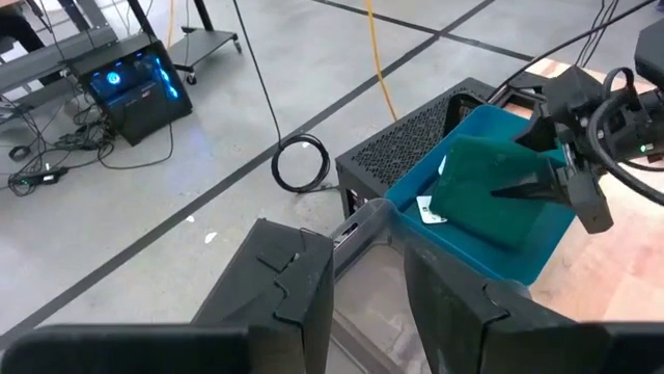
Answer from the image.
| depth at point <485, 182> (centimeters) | 36 |
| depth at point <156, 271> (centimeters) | 144 |
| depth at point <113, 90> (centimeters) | 191 |
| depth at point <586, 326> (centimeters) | 4 |
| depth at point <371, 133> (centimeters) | 188 |
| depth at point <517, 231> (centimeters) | 36 |
